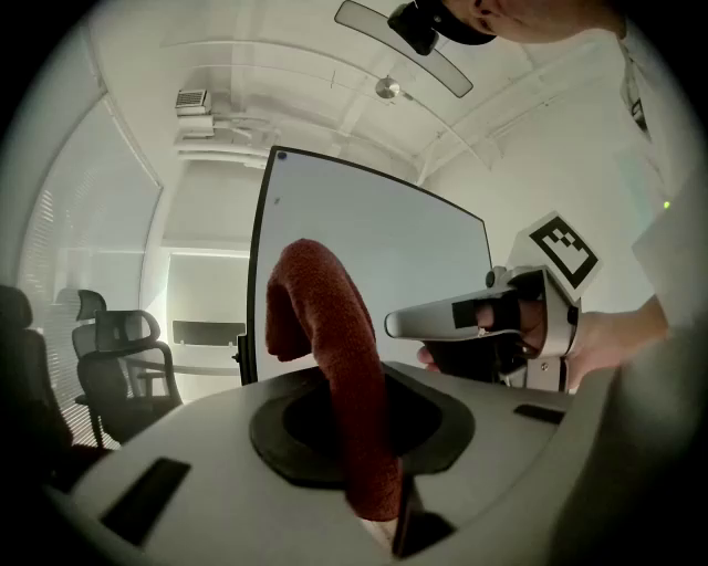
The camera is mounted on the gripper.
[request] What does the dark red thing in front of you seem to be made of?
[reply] Soft, fuzzy fabric
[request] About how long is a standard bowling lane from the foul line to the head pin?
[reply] It is 60 feet, or about 18.3 metres, from the foul line to the head pin.
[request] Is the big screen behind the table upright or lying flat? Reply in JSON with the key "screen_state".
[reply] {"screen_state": "upright"}
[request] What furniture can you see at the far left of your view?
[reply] There are office chairs at the far left.
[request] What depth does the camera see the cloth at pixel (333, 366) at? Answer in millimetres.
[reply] 75 millimetres.
